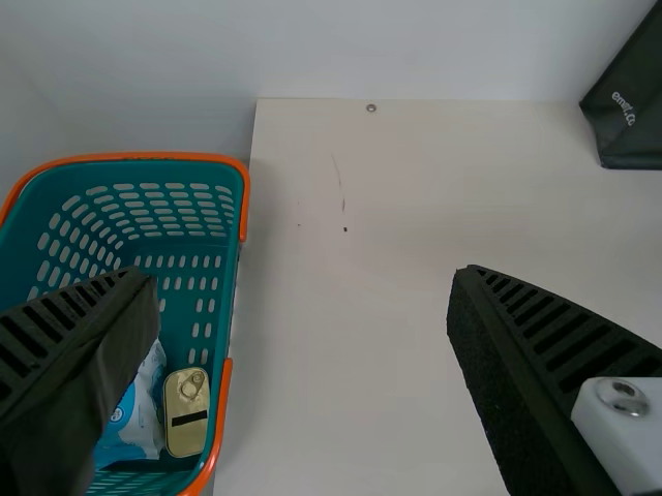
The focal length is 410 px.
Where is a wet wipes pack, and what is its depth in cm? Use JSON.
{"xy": [139, 423], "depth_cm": 47.7}
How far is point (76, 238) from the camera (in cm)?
52.7
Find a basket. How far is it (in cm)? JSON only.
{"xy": [134, 157], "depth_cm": 49.7}
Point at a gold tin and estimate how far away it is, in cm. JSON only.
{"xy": [187, 411], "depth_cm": 48.7}
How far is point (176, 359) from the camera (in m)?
0.564
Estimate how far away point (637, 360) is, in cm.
7.2
